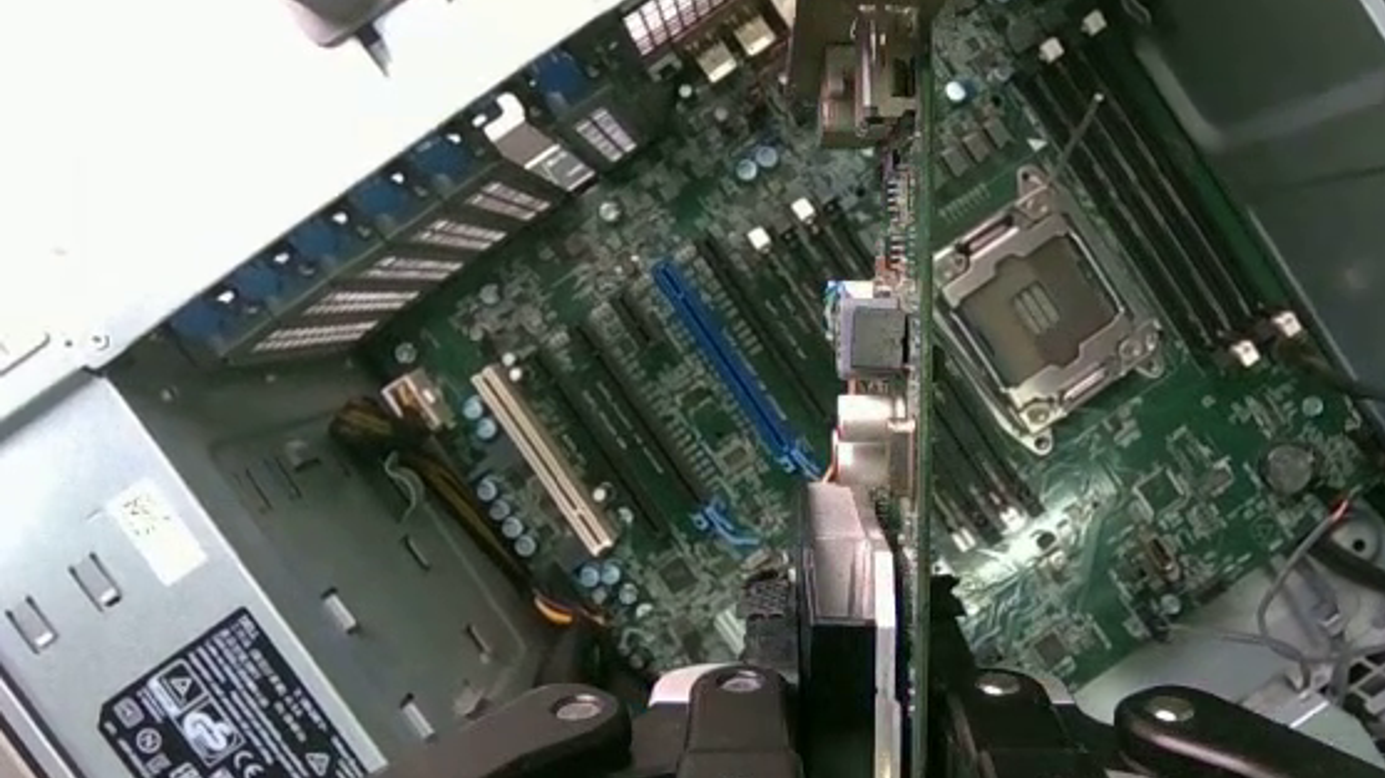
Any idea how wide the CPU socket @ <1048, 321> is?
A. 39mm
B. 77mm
B.

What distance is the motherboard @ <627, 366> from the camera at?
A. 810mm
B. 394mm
B.

